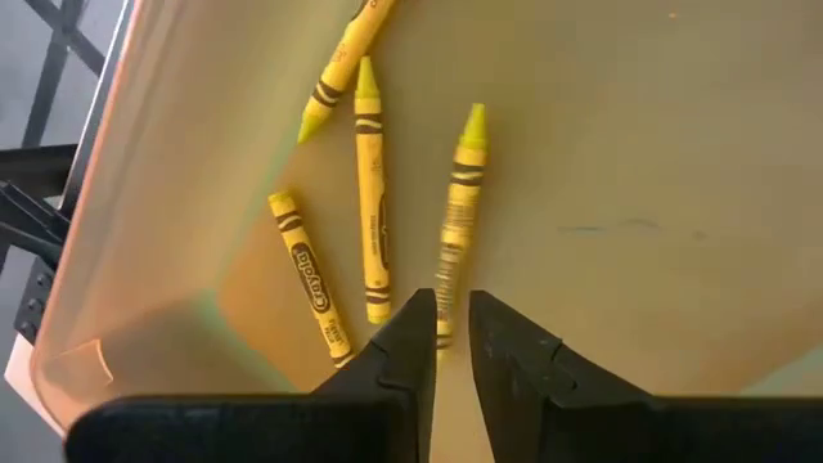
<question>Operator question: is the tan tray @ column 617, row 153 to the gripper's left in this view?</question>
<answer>no</answer>
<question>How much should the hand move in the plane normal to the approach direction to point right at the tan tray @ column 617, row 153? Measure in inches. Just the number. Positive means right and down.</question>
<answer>1.9, -1.4</answer>
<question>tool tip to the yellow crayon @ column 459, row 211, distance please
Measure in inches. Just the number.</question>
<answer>1.5</answer>
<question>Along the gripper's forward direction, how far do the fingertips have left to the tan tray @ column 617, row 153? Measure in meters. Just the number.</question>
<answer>0.023</answer>
